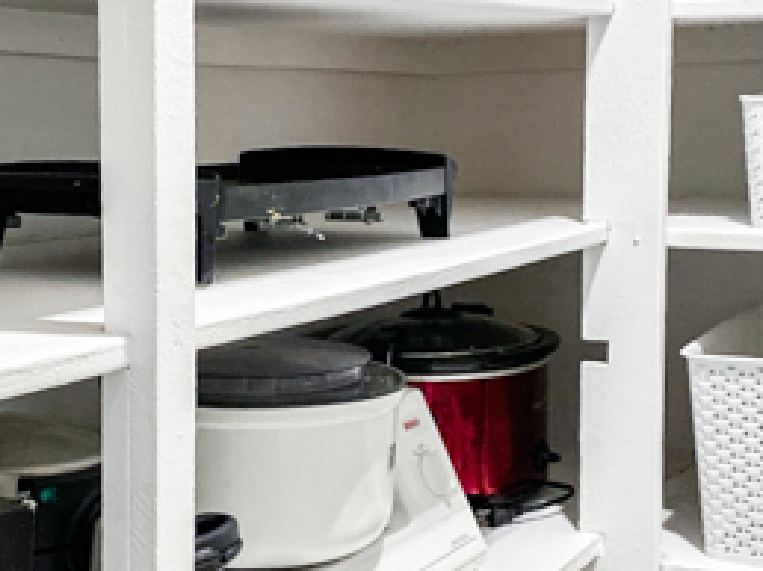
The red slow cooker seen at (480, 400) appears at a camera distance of 77 in.
